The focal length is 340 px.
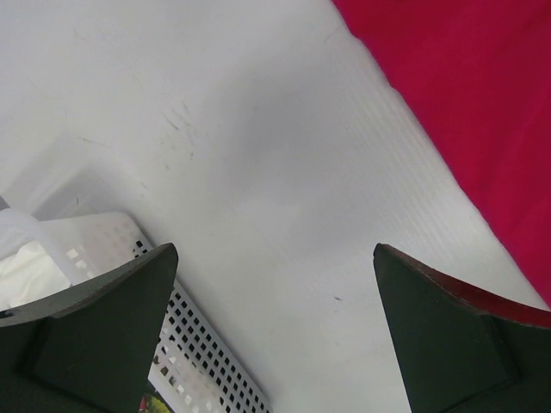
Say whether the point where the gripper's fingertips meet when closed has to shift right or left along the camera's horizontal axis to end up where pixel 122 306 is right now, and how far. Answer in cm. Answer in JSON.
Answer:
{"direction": "left", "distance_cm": 4.4}

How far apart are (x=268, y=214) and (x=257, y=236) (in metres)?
0.02

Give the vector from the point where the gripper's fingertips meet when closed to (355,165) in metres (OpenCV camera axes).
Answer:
(0.059, -0.051, 0.096)

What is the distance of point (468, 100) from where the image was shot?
204 millimetres

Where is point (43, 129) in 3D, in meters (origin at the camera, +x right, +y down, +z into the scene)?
(-0.238, -0.084, 0.340)

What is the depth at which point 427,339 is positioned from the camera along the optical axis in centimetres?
9.6

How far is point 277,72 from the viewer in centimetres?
24.0

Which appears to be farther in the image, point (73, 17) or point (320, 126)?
point (73, 17)

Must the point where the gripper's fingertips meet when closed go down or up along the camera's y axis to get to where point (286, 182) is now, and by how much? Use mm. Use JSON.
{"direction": "up", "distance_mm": 40}

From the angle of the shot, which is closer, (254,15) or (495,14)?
(495,14)

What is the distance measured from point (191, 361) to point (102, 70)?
0.27m

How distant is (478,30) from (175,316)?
312mm

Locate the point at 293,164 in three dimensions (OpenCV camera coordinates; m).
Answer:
(0.012, -0.036, 0.262)

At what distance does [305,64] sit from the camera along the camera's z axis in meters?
0.23

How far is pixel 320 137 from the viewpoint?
246mm

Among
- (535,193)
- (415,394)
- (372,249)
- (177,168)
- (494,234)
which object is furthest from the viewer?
(177,168)

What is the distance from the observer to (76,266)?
24.2 cm

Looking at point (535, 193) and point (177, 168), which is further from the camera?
point (177, 168)

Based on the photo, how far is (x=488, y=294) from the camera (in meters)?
0.09

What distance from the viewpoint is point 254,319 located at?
1.101 feet

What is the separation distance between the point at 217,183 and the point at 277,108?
85mm

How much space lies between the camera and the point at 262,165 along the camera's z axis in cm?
27.1

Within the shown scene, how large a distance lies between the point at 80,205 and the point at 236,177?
197 mm

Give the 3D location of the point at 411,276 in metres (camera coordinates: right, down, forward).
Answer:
(0.043, 0.021, 0.107)

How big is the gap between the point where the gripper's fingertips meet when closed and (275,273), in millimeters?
161

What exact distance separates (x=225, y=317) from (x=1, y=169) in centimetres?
31.2

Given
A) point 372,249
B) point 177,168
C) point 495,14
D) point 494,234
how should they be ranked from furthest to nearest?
point 177,168 > point 372,249 > point 494,234 > point 495,14
